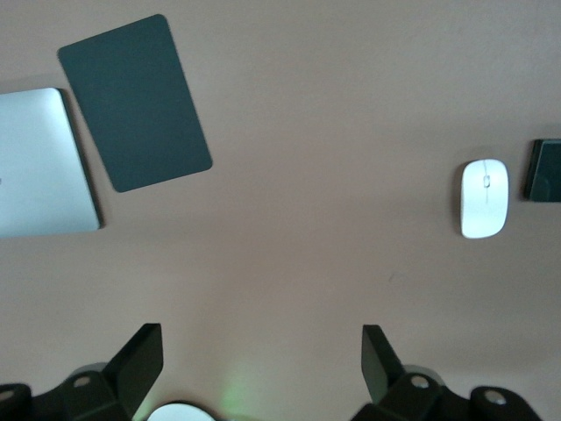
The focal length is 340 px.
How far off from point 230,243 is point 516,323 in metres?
0.47

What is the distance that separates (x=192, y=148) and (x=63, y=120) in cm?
18.4

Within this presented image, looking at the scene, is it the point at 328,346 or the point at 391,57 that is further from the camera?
the point at 328,346

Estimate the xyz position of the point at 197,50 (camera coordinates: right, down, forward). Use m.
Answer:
(-0.112, -0.215, 0.443)

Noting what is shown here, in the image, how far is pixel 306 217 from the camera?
50.6 cm

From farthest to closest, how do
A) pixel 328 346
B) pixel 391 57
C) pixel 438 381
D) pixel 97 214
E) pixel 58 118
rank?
pixel 328 346 > pixel 97 214 > pixel 58 118 > pixel 391 57 > pixel 438 381

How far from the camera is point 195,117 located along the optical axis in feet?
1.55

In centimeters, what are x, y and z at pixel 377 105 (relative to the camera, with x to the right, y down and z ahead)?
(12.5, -14.4, 44.9)

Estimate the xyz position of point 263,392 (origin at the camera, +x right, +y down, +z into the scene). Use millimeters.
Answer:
(-37, 328, 621)

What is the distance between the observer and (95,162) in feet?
1.66

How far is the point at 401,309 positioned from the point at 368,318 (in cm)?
5.5

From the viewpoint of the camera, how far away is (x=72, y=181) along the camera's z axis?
1.659 ft

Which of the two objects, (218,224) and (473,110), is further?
(218,224)

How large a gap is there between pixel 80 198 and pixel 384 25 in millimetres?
492

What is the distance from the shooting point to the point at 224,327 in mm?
582

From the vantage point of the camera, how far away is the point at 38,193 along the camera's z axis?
1.696ft

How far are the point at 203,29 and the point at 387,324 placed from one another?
0.52 metres

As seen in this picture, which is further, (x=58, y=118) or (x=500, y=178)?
(x=58, y=118)

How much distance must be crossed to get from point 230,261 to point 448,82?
1.306 feet

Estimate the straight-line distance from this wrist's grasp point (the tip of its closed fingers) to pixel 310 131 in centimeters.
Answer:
35.3

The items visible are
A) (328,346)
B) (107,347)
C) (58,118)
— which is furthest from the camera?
(107,347)

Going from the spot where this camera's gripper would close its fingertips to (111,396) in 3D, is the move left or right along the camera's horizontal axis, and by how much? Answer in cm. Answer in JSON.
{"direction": "left", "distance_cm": 3.8}

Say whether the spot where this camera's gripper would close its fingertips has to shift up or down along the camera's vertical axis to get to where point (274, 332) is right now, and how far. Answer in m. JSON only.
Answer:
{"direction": "down", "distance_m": 0.139}

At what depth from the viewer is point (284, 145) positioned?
0.47 meters

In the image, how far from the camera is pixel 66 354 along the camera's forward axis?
0.63 m

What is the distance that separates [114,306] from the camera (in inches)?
23.07

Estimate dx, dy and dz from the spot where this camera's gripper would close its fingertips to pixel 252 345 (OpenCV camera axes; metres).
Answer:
(-0.042, 0.165, 0.424)
